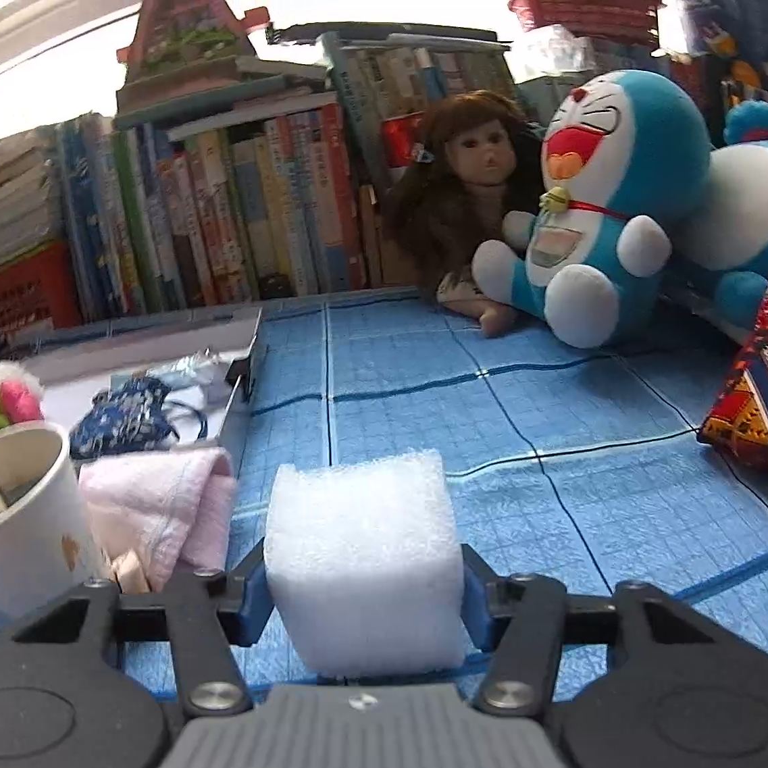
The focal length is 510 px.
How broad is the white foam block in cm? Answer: 4.6
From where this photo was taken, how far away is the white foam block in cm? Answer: 11.3
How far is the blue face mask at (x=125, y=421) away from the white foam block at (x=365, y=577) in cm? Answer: 23.6
